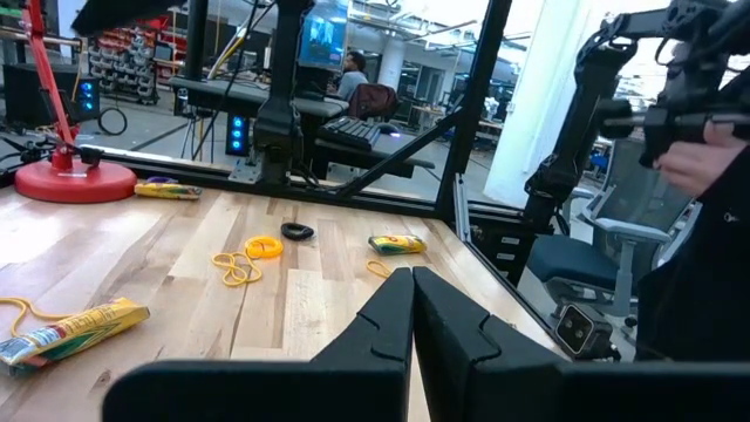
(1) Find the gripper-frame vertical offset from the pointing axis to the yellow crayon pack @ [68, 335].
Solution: In the gripper's frame, the vertical correction needed to align with the yellow crayon pack @ [68, 335] is 12.6 cm down.
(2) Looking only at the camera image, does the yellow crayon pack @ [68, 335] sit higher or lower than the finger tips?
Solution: The yellow crayon pack @ [68, 335] is lower in the camera image.
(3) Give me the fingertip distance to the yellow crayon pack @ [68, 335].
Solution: Measured from the fingertips, the yellow crayon pack @ [68, 335] is 30.6 cm away.
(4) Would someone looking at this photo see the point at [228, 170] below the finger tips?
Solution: No.
